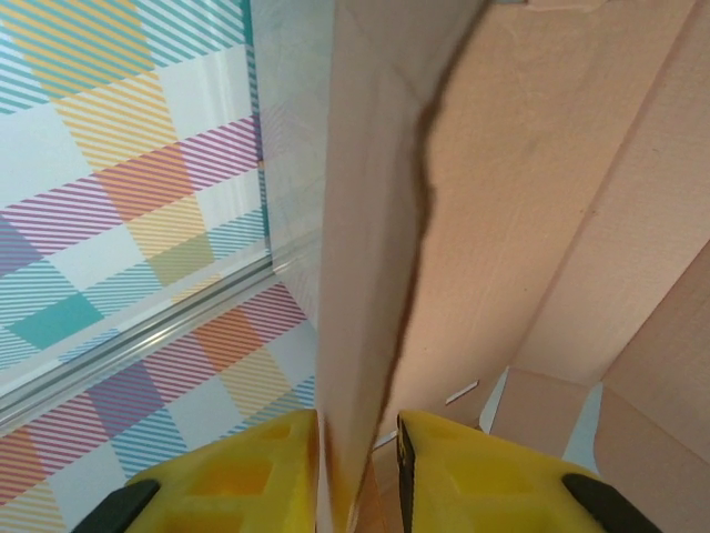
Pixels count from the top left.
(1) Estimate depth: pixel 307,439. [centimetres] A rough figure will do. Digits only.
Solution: 8
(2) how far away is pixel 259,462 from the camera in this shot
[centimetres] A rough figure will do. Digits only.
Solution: 7
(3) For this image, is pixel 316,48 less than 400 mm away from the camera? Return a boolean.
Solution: true
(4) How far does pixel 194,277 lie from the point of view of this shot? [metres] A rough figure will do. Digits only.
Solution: 0.69
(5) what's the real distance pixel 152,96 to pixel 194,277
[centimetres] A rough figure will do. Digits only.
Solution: 34
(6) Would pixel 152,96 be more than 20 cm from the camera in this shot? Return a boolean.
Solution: true
